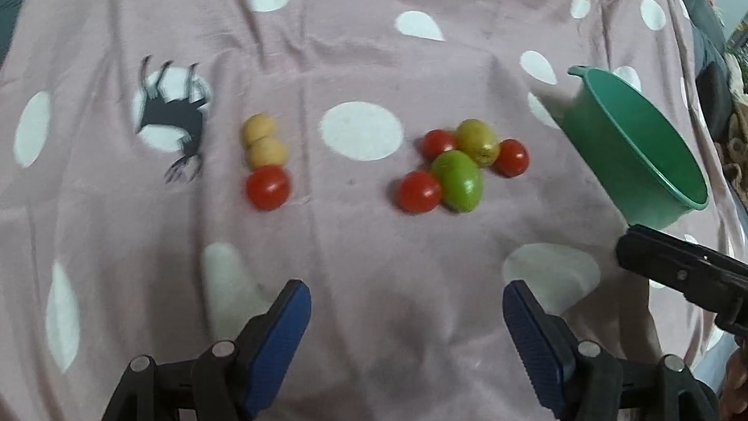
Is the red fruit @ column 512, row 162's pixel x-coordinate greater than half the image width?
yes
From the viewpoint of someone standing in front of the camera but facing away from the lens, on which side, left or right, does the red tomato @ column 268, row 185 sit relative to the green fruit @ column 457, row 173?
left
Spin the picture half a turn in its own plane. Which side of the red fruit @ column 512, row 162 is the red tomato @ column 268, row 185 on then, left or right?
right
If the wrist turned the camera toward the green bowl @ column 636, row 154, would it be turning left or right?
right
